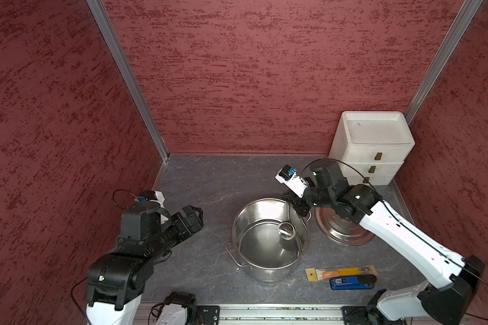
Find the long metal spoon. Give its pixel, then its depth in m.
(214, 250), 0.905 m
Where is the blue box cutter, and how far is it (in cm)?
(358, 281), 78.8 cm
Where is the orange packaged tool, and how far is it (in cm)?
(313, 275), 83.7 cm
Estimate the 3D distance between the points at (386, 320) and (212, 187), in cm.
82.6
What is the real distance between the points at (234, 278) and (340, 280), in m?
0.38
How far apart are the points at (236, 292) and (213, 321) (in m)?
0.11
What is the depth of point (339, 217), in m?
0.99
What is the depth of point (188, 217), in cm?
54.9
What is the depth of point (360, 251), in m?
0.91
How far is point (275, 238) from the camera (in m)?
0.93
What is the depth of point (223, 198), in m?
1.06
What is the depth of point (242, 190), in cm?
110.1
